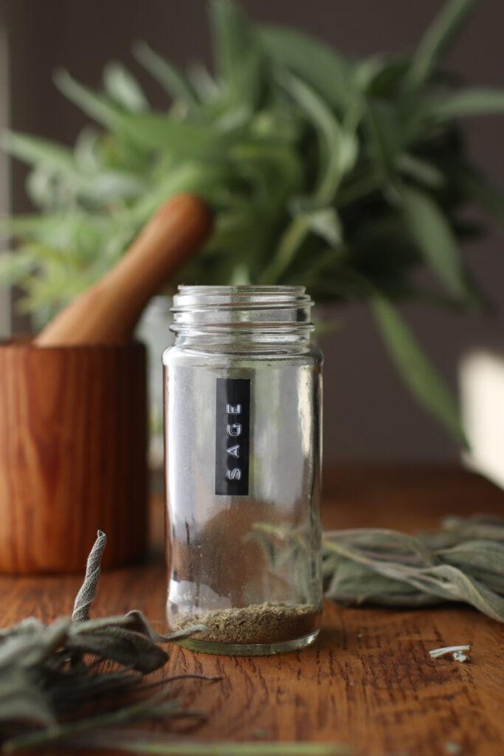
Q: What distance separates the threaded jar neck near <242, 308> from the wooden pestle near <132, 277>? I need it in millimeters. Answer in JSON.
A: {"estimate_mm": 119}
Q: What distance separates the black jar label from the camera? I need it in millimeters. Answer in JSON.
A: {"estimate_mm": 392}
Q: Tell me whether the threaded jar neck is closer to the camera than the wooden pestle. Answer in JSON.
A: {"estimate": true}
Q: the glass jar or the surface at <48, 380> nearer to camera
Answer in JSON.
A: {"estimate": "glass jar"}
Q: the powder in jar bottom further than 880 mm from cam
Answer in JSON.
A: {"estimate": false}
Q: The surface at <315, 190> is how far from the camera? I need it in millimeters. Answer in JSON.
A: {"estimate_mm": 685}
